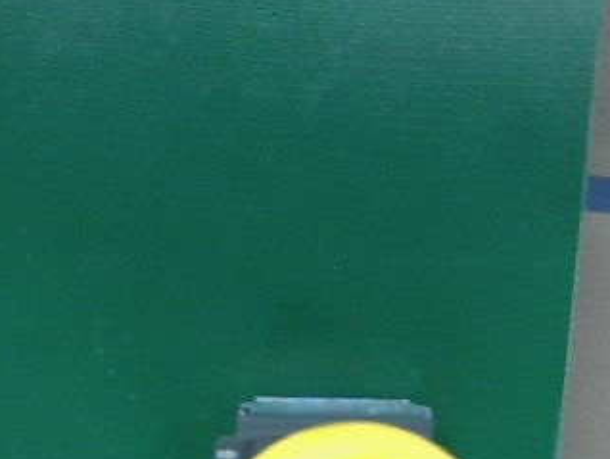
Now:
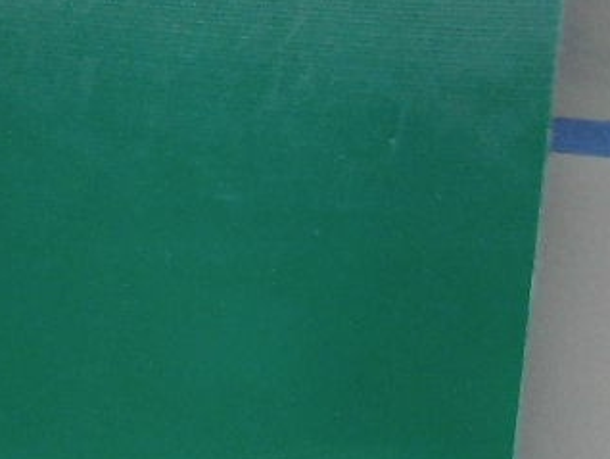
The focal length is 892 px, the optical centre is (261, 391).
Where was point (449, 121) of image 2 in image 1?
[482, 194]
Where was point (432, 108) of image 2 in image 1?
[464, 180]
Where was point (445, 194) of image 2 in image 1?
[478, 268]
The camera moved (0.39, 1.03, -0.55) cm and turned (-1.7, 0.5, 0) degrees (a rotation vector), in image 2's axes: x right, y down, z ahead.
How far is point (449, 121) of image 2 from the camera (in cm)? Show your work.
Same point in image 1: (482, 194)
Lens distortion: small
Corrected for the turn = (482, 194) rotated by (1.7, -0.5, 0) degrees = (475, 167)
Shift in y = 167 - 121 = 46 px
Pixels from centre = 167 - 391 = -224 px
Depth = (focal length · move down - pixels from centre · move ahead) / shift = (892 · 1.03 - (-224) · (-0.55)) / 46 = (918.76 - 123.2) / 46 = 795.56 / 46 = 17.3 cm
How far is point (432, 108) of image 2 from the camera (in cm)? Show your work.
Same point in image 1: (464, 180)
Lens distortion: small
Corrected for the turn = (464, 180) rotated by (1.7, -0.5, 0) degrees = (457, 152)
Shift in y = 152 - 108 = 44 px
Pixels from centre = 152 - 391 = -239 px
Depth = (focal length · move down - pixels from centre · move ahead) / shift = (892 · 1.03 - (-239) · (-0.55)) / 44 = (918.76 - 131.45) / 44 = 787.31 / 44 = 17.9 cm
